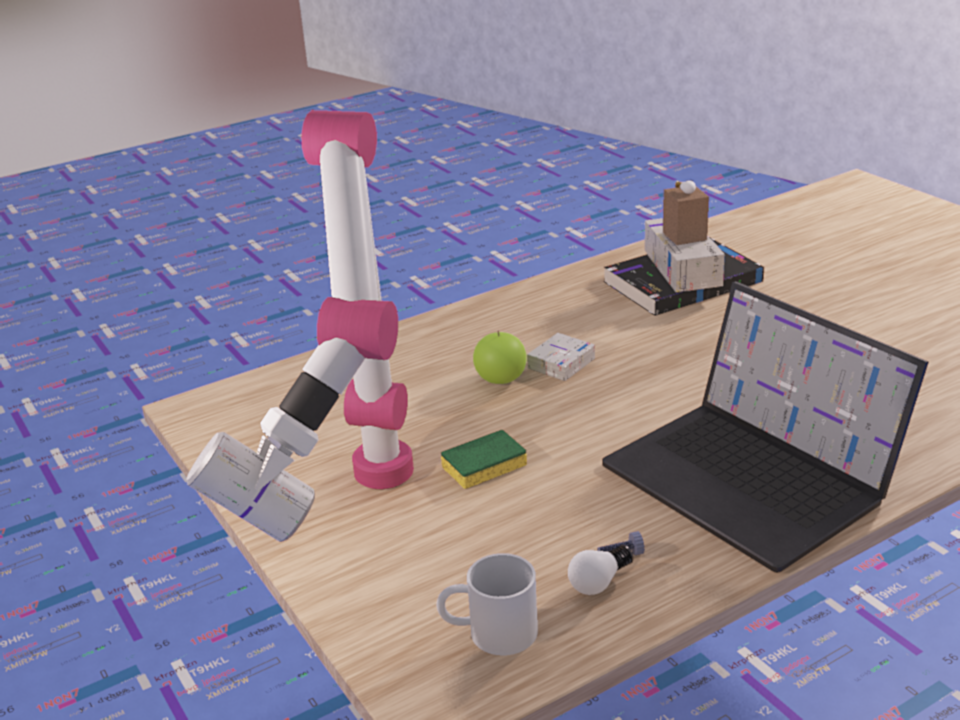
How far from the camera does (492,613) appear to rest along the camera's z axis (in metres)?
1.294

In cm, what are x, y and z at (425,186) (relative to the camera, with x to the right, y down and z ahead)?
(-23.5, -74.8, 505.1)

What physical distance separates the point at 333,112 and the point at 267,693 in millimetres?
1562

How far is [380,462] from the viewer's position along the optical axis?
160.5cm

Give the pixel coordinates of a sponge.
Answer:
(483,458)

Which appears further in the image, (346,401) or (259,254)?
(259,254)

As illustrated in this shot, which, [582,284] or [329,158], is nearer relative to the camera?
[329,158]

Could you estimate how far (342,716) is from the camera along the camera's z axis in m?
2.460

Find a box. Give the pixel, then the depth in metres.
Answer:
(684, 259), 1.982 metres

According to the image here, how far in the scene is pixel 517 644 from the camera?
1.319 meters

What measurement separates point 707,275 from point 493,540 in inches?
28.75

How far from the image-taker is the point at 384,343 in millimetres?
1246

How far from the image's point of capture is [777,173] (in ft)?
16.145

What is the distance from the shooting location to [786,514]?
149.5 cm

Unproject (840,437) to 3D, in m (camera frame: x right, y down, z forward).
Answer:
(0.478, 0.103, 1.554)

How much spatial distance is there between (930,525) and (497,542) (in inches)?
70.21

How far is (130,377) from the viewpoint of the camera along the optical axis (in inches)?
147.67

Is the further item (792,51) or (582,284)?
(792,51)

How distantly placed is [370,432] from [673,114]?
12.791 ft
